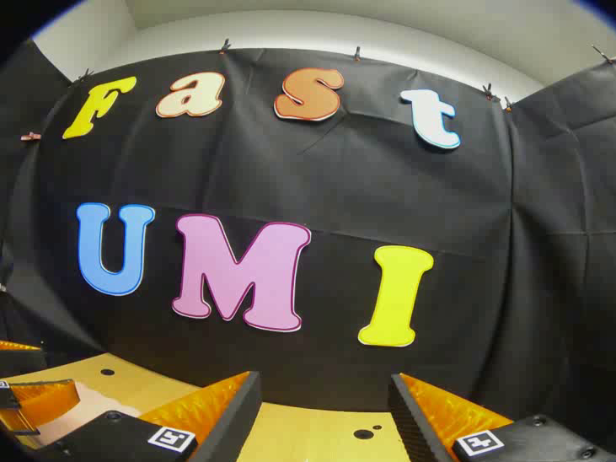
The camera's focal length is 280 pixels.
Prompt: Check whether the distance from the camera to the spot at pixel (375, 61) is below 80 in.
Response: yes

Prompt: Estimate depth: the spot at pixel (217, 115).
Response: The range from the camera to the spot at pixel (217, 115) is 72.4 cm.

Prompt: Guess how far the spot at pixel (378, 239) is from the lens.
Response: The camera sees the spot at pixel (378, 239) at a depth of 67.2 cm.

